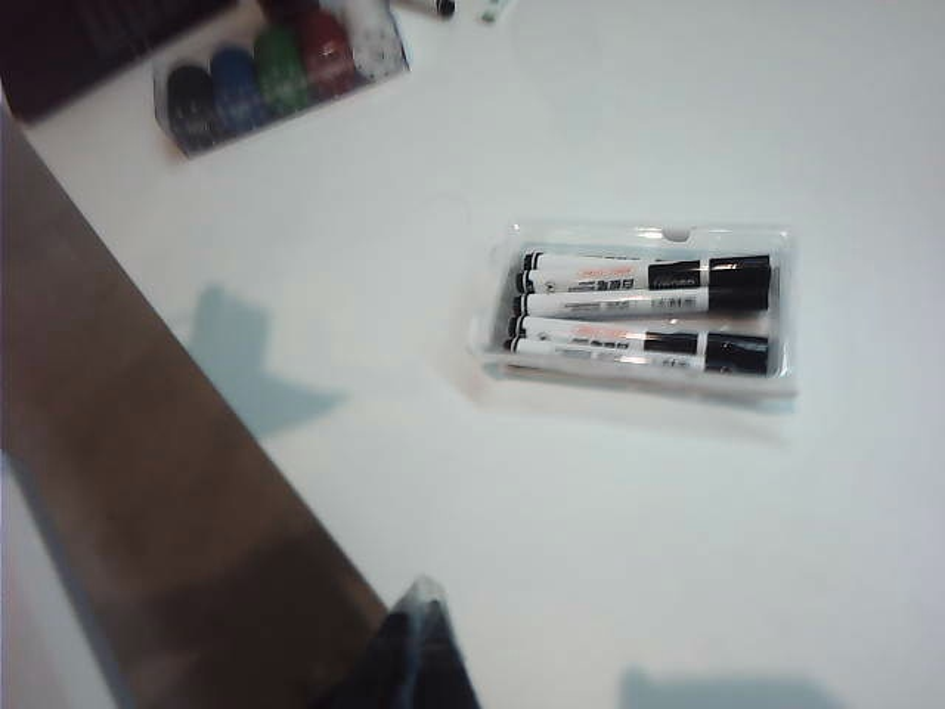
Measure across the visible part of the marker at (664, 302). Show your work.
Physical span ≈ 14.1 cm
Opposite edges: (514, 308), (766, 299)
Span in pixels = √((766 − 514)² + (308 − 299)²) = 252 px
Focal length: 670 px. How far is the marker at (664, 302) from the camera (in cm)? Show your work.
Distance from the camera = focal length × physical span / span in pixels = 670 × 14.1 / 252 = 37.5 cm
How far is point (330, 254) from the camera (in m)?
0.478
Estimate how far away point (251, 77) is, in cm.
54.3
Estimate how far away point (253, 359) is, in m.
0.447
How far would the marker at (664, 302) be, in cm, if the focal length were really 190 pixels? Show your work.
Distance from the camera = focal length × physical span / span in pixels = 190 × 14.1 / 252 = 10.6 cm
